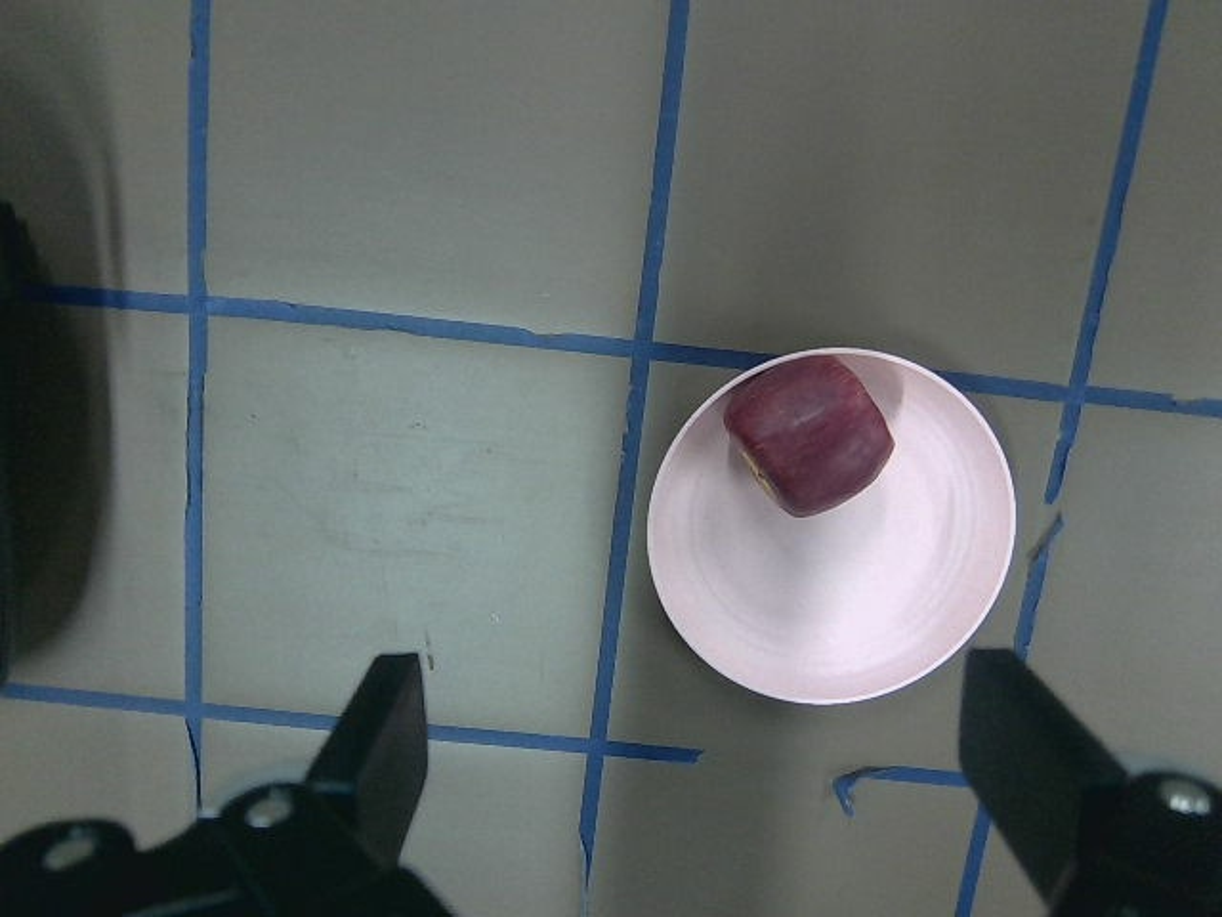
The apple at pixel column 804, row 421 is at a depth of 41.7 cm.
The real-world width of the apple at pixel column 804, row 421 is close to 6.4 cm.
